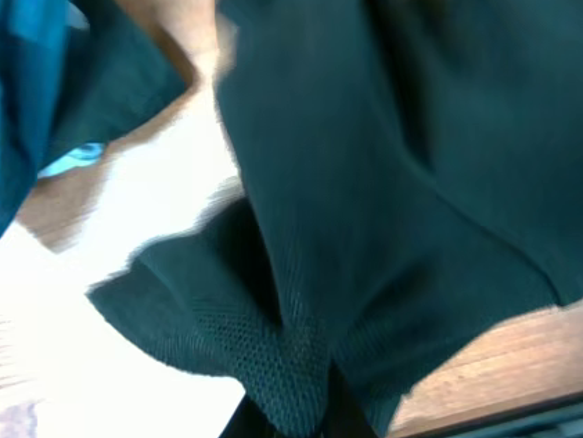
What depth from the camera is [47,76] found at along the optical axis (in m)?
0.34

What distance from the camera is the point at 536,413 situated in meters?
0.41

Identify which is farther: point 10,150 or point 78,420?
point 78,420

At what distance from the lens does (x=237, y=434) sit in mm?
61

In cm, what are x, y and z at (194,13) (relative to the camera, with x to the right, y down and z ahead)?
(-9.0, -19.2, 41.7)

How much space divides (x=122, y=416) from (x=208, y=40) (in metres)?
0.37

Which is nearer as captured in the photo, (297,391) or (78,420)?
(297,391)

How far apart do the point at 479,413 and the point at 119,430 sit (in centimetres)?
34.7

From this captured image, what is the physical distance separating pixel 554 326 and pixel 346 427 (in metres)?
0.43

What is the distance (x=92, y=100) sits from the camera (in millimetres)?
377

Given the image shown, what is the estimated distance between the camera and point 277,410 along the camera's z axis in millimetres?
68

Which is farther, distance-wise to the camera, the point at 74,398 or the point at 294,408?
the point at 74,398

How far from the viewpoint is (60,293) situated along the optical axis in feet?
1.45

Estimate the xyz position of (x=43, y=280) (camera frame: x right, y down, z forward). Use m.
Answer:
(-0.240, 0.060, 0.442)

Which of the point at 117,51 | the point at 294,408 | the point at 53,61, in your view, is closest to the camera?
the point at 294,408

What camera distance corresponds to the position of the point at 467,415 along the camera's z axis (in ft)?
1.38

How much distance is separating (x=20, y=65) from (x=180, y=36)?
0.14 metres

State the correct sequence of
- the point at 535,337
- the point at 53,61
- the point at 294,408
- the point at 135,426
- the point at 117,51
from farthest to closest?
the point at 135,426 → the point at 535,337 → the point at 117,51 → the point at 53,61 → the point at 294,408

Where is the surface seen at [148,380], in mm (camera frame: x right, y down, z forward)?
(-138, 156, 441)

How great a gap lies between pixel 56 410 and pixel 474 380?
0.41 metres

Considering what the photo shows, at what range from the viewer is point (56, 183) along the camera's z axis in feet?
1.43

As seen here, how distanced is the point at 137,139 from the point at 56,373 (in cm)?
24.3

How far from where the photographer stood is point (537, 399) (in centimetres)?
41.6
